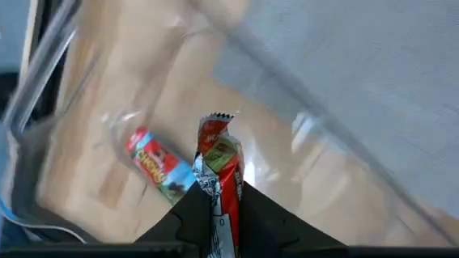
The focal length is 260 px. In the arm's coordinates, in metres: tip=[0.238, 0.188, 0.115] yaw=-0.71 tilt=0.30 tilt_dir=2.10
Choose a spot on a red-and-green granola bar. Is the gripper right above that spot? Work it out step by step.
Red-and-green granola bar: pixel (220, 173)
Where the gripper would land: (226, 193)
Gap right in the picture ≈ 0.003 m
Gap up in the picture ≈ 0.017 m
Picture right, in the arm's axes = (cos(yaw), sin(yaw)) = (cos(-0.71), sin(-0.71)) = (0.758, -0.652)
Picture up, in the arm's axes = (-sin(yaw), cos(yaw)) = (0.652, 0.758)
Move = gap right × picture right + gap up × picture up = 0.003 × (0.758, -0.652) + 0.017 × (0.652, 0.758) = (0.013, 0.011) m
Target = tip + move = (0.238, 0.188) + (0.013, 0.011) = (0.251, 0.199) m
Distance to move = √(0.013² + 0.011²) = 0.017 m
Lined up (within 0.02 m)? 0.017 < 0.02, so yes
